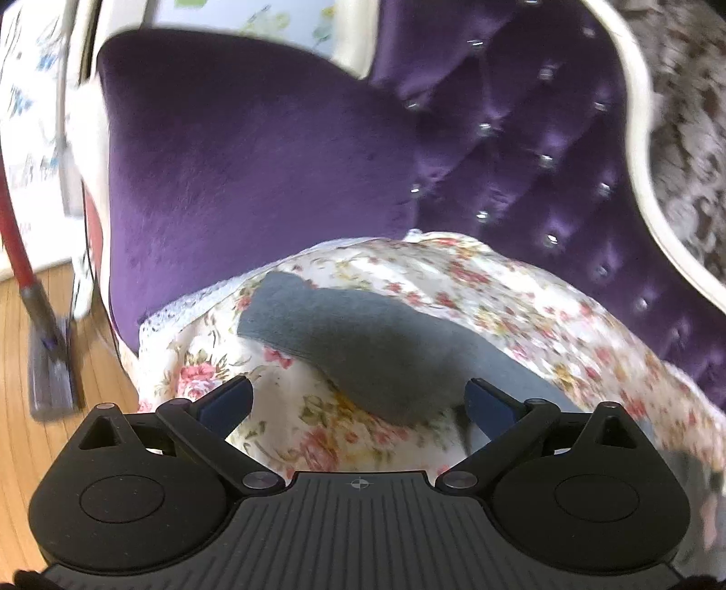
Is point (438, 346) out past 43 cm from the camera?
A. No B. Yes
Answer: A
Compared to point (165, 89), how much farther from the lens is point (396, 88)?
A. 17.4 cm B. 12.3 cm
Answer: A
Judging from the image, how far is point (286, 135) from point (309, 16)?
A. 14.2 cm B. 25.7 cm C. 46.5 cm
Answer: B
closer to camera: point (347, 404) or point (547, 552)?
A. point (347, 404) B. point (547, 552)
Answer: B
